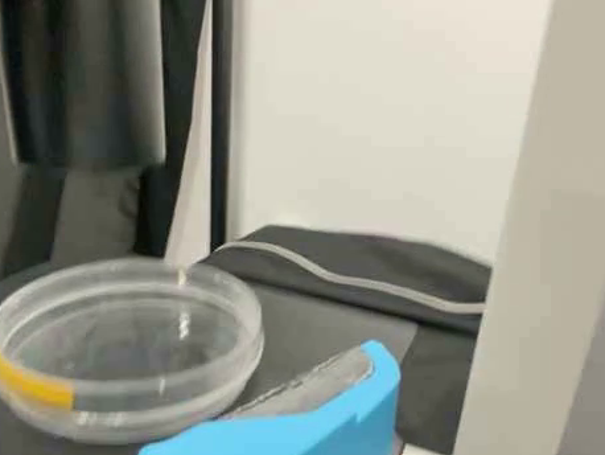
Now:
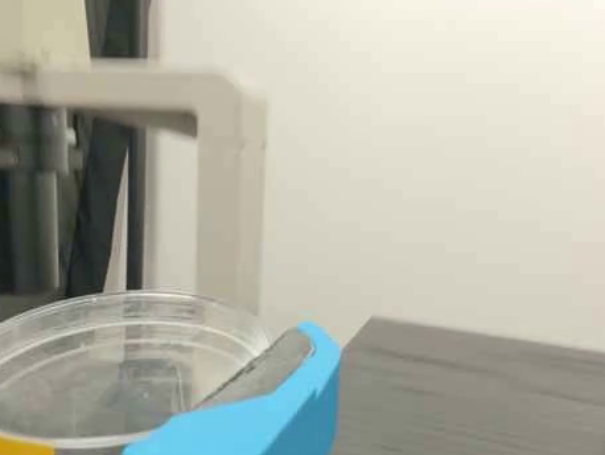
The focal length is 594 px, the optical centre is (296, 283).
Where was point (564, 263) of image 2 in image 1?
out of view
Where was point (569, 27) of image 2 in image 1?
out of view
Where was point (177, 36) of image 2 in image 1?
out of view
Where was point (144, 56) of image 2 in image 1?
out of view
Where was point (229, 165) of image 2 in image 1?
out of view
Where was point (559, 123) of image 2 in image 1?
out of view
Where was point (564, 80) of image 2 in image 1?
out of view
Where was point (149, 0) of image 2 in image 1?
out of view
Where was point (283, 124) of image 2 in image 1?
out of view
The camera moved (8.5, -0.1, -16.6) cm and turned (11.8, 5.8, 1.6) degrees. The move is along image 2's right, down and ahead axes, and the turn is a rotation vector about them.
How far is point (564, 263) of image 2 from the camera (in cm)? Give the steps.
Match in image 1: out of view, so can't triangulate
Estimated depth ≈ 86.2 cm
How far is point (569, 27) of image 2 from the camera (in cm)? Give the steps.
Match in image 1: out of view, so can't triangulate
Estimated depth ≈ 81.6 cm
